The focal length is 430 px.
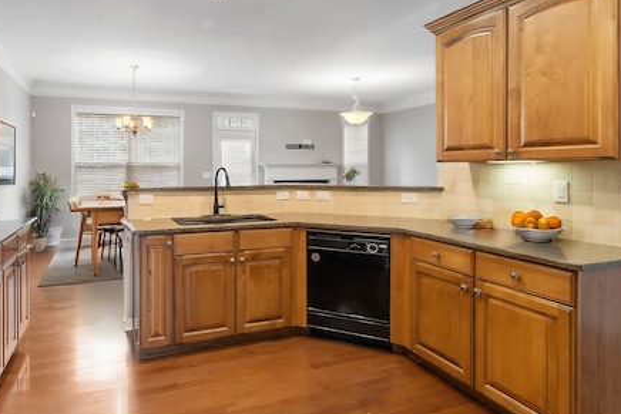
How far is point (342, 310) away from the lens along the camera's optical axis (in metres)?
3.30

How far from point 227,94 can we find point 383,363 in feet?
19.8

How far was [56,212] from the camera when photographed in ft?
21.6

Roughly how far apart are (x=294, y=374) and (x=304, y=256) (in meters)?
0.87

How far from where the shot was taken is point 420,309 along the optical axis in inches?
116

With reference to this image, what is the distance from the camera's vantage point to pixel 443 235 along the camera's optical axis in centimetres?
273

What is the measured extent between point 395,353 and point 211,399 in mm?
1373

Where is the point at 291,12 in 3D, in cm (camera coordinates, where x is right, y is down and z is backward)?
(-18, -174, -375)

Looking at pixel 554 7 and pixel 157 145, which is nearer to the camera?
pixel 554 7

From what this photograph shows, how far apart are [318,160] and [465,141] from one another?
616cm

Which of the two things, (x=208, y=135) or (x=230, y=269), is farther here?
(x=208, y=135)

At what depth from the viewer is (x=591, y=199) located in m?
2.57

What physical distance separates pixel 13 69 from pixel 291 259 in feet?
15.6

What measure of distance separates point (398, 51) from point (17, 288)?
465 cm

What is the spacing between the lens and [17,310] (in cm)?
271

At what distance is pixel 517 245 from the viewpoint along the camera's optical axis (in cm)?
244

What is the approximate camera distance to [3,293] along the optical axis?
7.67 feet

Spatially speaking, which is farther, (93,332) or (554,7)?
(93,332)

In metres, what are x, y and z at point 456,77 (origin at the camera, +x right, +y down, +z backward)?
(0.92, -0.84, -2.88)

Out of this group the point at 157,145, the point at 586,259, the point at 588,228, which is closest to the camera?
the point at 586,259

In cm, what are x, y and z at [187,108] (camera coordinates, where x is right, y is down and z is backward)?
(-226, -179, -754)

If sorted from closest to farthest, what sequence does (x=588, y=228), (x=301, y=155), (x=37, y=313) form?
(x=588, y=228) → (x=37, y=313) → (x=301, y=155)

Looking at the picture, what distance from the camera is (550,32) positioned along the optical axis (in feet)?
7.67
